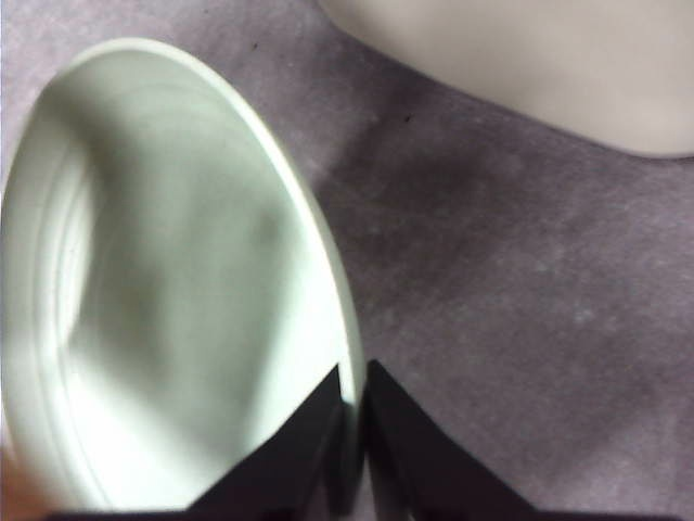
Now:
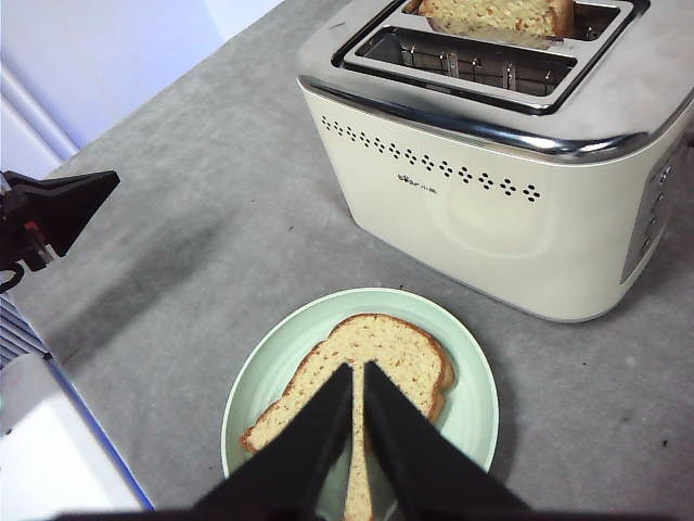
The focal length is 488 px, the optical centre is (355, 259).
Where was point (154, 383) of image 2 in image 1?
hidden
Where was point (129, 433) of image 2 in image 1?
hidden
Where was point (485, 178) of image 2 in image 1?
out of view
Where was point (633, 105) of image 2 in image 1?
out of view
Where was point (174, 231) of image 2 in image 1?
hidden
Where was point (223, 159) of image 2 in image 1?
out of view
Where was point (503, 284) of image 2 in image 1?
[561, 104]
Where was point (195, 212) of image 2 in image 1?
hidden
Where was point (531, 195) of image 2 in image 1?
out of view
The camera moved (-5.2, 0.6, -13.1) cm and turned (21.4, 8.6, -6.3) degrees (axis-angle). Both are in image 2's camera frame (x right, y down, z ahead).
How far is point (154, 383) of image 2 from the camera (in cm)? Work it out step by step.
Same point in image 1: hidden, so can't triangulate
Estimated depth: about 43.4 cm
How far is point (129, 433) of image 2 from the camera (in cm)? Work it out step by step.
Same point in image 1: hidden, so can't triangulate
Estimated depth: about 41.0 cm
